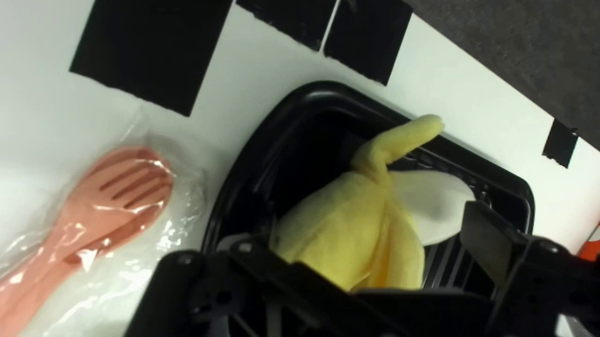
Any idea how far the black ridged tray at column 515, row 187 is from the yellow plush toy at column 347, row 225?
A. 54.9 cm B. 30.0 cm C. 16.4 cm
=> C. 16.4 cm
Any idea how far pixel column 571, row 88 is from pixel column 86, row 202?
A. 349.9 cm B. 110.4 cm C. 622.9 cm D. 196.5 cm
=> D. 196.5 cm
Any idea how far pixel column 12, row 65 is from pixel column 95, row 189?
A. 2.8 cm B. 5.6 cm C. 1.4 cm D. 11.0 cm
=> B. 5.6 cm
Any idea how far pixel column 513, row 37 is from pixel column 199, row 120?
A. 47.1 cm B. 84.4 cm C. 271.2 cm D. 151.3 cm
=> D. 151.3 cm
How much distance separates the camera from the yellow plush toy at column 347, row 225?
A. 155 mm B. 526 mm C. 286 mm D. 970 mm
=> A. 155 mm
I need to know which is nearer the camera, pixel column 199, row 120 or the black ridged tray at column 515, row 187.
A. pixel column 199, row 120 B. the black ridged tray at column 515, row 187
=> A. pixel column 199, row 120
